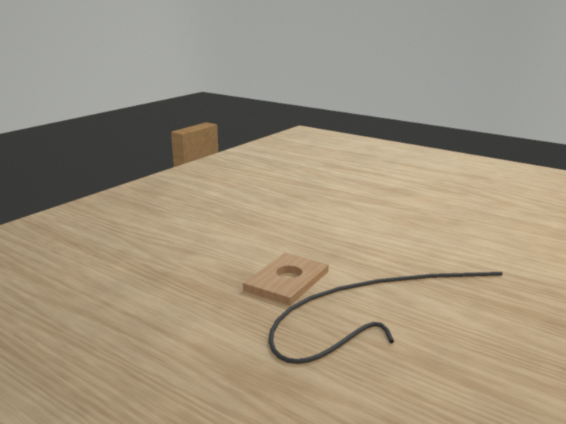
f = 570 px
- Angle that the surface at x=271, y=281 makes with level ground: 0 degrees
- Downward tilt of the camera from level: 22 degrees
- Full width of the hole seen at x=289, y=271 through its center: 3.1 cm
